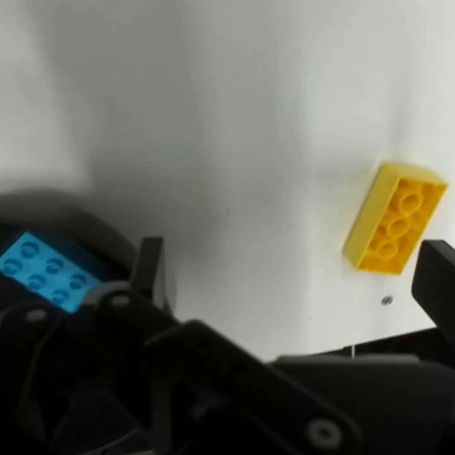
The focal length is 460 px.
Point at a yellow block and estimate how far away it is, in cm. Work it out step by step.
Pixel: (407, 188)
Endpoints: (370, 271), (418, 166)
Apparent size = √((418 - 370)² + (271 - 166)²) = 115 px
True size ≈ 6.9 cm
Depth = focal length · true size / apparent size = 460 · 6.9 / 115 = 27.6 cm
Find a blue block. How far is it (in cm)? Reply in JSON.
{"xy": [31, 263], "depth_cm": 25.8}
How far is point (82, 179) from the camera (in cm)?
25.6
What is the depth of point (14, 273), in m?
0.26
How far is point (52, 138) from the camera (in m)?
0.24
